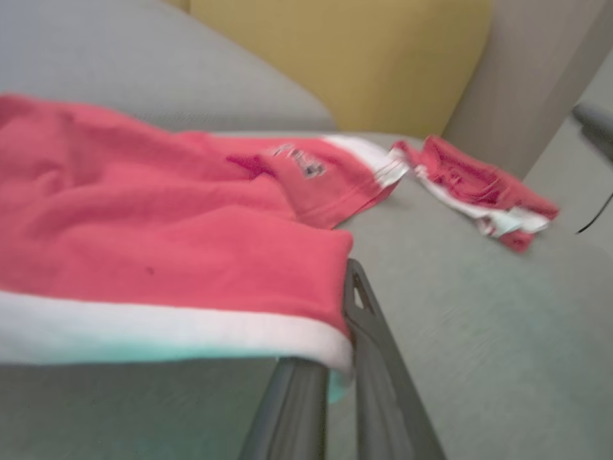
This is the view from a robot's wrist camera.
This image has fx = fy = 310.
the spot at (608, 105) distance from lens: 75 cm
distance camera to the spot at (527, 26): 65 cm
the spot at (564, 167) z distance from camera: 86 cm
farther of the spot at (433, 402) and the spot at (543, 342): the spot at (543, 342)
